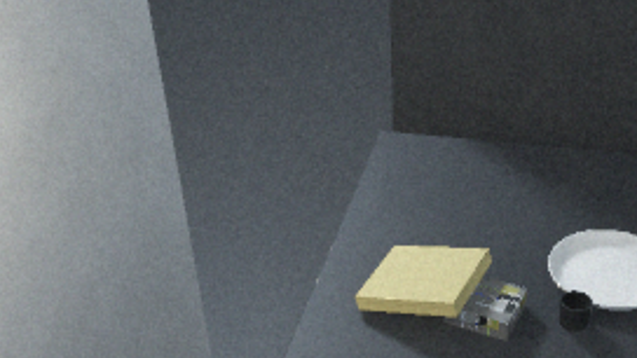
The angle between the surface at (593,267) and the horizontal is 0 deg.
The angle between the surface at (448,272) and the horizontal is 15 deg.
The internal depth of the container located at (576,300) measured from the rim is 3 centimeters.
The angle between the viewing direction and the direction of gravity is 57 deg.
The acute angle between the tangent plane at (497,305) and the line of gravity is 89 deg.
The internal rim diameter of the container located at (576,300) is 3 centimeters.
